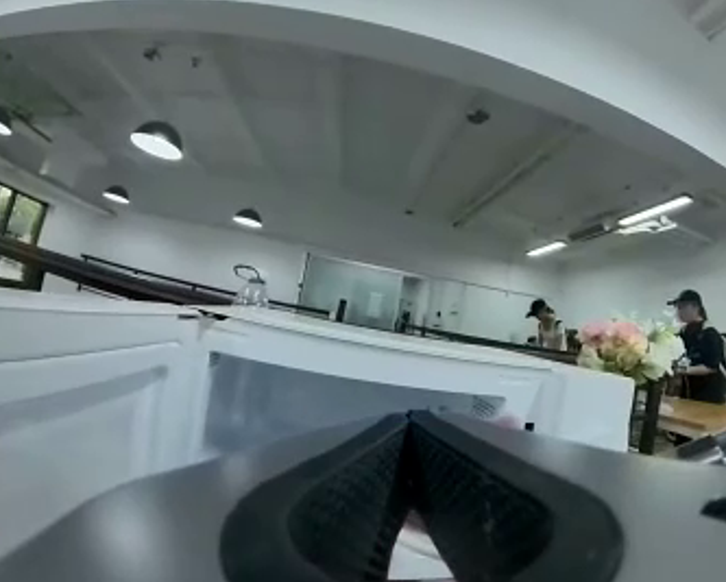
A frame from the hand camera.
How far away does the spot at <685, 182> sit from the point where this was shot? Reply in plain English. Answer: About 7.9 feet from the camera.
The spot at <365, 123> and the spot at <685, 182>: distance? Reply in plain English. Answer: That's roughly 11.5 feet.
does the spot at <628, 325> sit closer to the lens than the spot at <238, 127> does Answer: Yep
